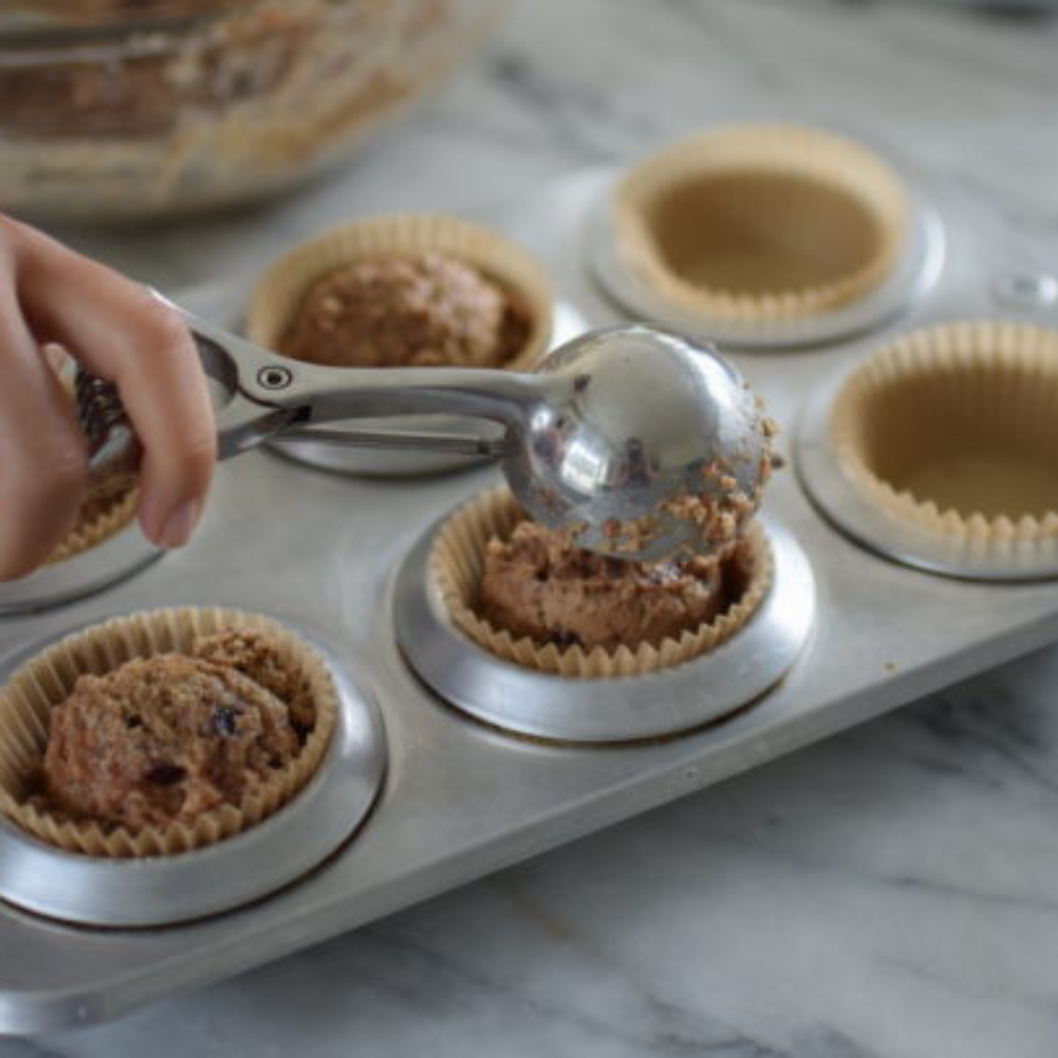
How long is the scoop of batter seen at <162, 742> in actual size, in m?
Roughly 0.049 m.
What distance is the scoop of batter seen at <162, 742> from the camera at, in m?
Looks like 0.530 m.
